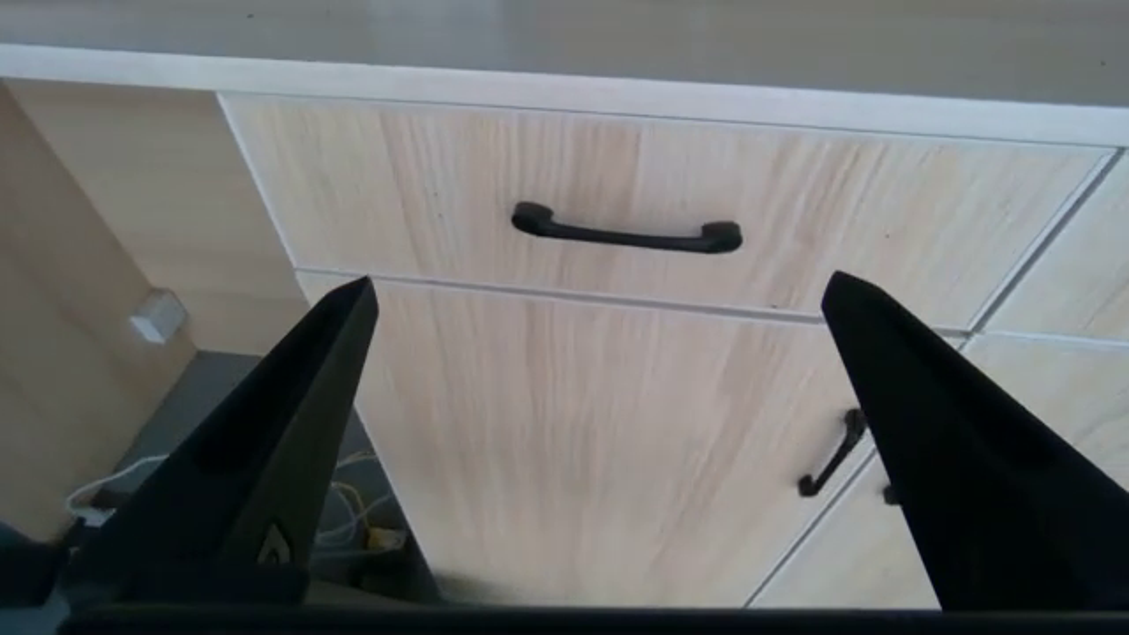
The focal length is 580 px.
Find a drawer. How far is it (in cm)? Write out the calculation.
Location: (394, 182)
Edges: (261, 186), (1033, 238)
Apparent size = √((1033 − 261)² + (238 − 186)²) = 774 px
Physical size ≈ 47.0 cm
Depth = focal length × physical size / apparent size = 580 × 47.0 / 774 = 35.2 cm
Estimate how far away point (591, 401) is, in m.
0.510
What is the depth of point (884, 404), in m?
0.105
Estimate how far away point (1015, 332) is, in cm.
41.7
